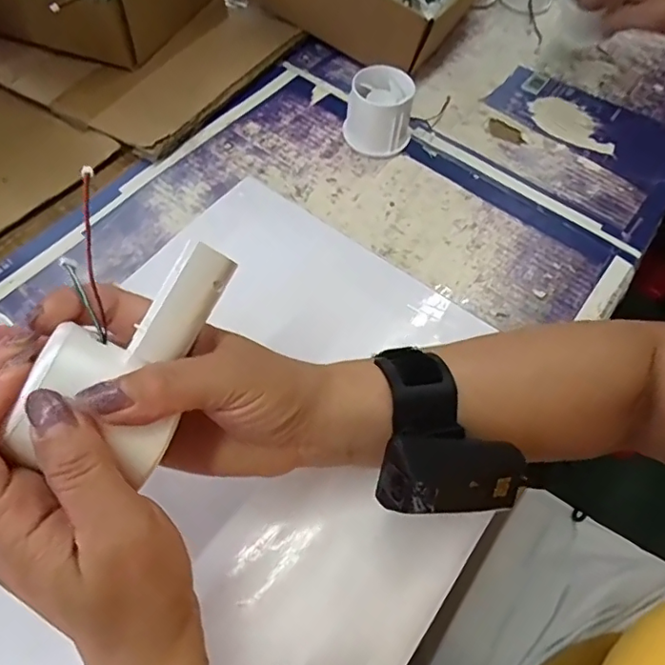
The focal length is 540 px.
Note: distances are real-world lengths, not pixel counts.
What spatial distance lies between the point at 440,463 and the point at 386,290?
0.173m

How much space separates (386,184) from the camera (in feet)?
1.486

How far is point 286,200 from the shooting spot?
0.432 metres

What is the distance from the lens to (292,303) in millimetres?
380

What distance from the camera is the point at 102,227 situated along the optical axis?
42.0 cm

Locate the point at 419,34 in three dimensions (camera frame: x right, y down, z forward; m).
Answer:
(0.076, -0.259, 0.470)

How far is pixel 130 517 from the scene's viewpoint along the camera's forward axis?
19.1 cm

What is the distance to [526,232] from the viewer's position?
43.5cm

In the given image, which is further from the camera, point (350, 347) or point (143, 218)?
point (143, 218)

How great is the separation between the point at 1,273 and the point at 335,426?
28.8 cm

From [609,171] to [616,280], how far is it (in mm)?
120

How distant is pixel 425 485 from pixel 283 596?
120 millimetres

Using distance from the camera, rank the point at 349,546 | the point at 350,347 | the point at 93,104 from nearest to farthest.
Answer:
1. the point at 349,546
2. the point at 350,347
3. the point at 93,104

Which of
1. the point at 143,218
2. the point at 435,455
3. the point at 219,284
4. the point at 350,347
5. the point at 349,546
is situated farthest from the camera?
the point at 143,218

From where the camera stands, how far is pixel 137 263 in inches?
15.82

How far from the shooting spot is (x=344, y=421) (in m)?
0.260

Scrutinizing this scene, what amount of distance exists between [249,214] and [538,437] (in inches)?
10.35

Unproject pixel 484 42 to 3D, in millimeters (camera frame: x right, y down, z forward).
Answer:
(163, -311, 580)

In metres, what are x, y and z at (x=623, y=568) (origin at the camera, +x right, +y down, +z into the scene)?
(0.230, 0.187, 0.429)

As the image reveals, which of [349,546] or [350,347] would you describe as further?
[350,347]

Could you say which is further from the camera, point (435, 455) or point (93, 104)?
point (93, 104)

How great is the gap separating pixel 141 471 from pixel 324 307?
195 mm

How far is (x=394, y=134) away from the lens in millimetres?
449
